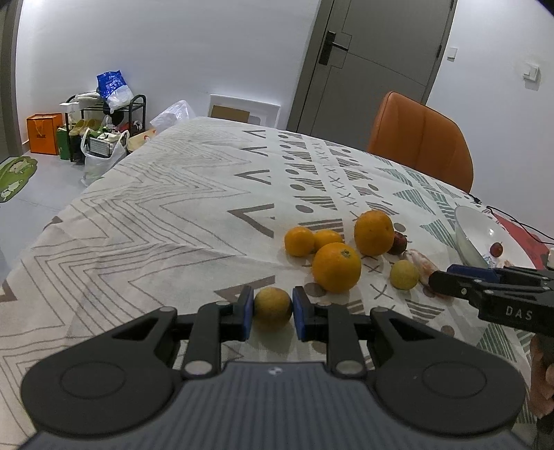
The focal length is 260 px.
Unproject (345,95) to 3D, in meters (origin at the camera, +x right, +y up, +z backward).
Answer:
(0.452, 0.876, -1.449)

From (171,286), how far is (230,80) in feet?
5.294

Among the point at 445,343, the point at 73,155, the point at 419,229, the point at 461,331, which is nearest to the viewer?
the point at 445,343

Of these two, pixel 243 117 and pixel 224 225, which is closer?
pixel 224 225

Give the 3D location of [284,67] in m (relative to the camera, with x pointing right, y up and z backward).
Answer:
(0.058, 1.014, -1.362)

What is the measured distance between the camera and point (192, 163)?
0.969 ft

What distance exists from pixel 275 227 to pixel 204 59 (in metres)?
1.593

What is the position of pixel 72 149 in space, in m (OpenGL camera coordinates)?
(-1.503, 0.612, -1.404)

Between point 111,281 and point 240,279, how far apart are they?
0.306ft

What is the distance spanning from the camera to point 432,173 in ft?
2.502

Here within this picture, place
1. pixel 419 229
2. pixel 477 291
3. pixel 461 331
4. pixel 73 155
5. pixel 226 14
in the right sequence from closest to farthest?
1. pixel 477 291
2. pixel 461 331
3. pixel 419 229
4. pixel 226 14
5. pixel 73 155

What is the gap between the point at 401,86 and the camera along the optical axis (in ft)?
4.495

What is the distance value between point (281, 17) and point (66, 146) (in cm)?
177.8

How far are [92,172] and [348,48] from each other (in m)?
1.767

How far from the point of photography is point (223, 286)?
0.171 metres

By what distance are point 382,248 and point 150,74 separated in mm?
1809

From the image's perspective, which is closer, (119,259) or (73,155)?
(119,259)

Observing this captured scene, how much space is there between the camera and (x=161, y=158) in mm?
292

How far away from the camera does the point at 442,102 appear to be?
4.065 ft

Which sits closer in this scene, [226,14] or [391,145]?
[391,145]

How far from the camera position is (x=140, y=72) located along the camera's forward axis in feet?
4.351

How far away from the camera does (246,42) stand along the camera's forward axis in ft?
4.127

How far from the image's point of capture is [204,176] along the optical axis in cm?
27.7
